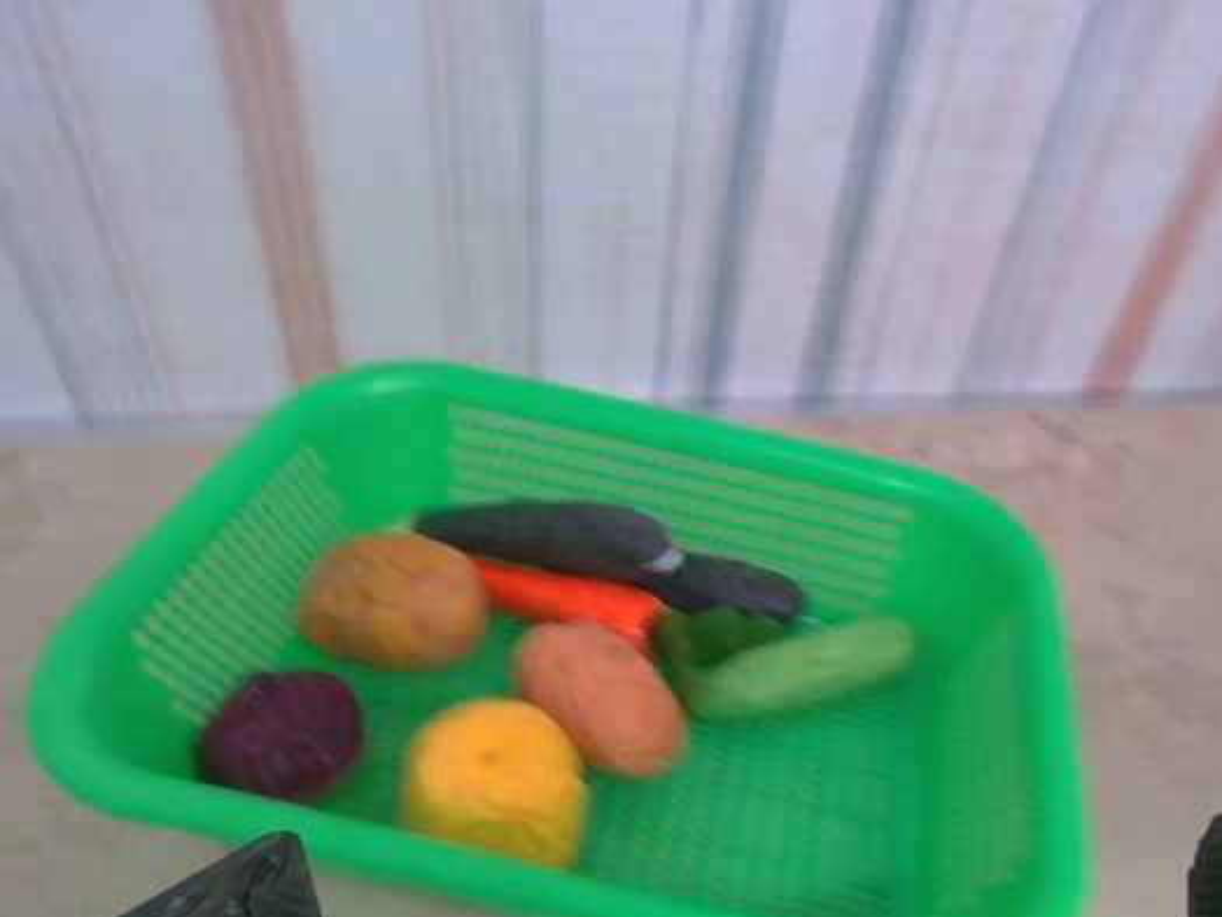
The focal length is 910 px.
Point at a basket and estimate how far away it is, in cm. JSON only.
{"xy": [1015, 771], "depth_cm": 36.3}
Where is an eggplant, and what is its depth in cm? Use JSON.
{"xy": [560, 537], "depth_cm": 44.5}
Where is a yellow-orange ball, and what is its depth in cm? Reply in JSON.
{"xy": [490, 780], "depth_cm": 33.4}
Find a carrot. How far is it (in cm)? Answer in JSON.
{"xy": [567, 598], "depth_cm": 44.7}
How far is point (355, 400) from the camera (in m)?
0.45
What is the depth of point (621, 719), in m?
0.38
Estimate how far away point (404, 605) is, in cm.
40.5
